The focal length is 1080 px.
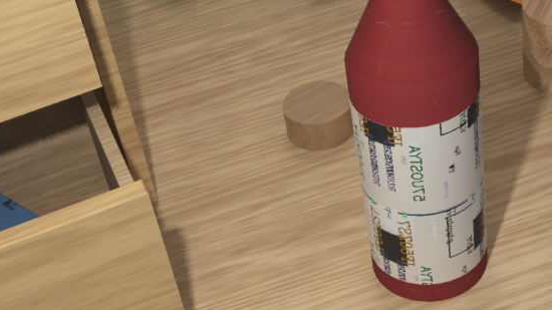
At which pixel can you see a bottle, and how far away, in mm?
(418, 125), 543 mm

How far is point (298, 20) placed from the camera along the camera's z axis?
0.873 m

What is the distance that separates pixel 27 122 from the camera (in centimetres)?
67.4

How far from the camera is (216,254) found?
68.4 cm

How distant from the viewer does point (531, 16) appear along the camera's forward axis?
0.729 metres

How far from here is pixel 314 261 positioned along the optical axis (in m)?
0.667

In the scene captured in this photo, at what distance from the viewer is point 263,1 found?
904mm
